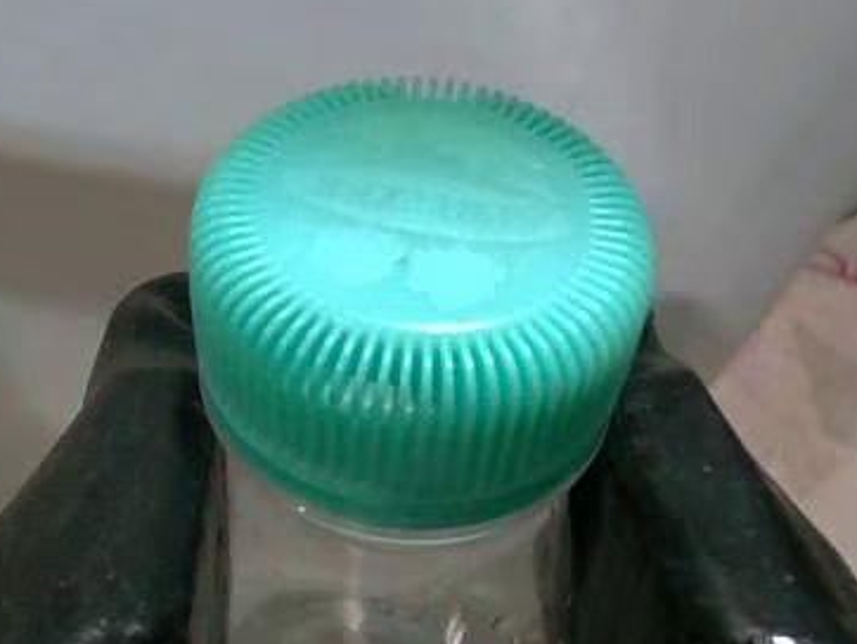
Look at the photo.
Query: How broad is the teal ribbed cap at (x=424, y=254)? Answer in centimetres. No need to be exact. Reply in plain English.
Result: Looks like 3cm.
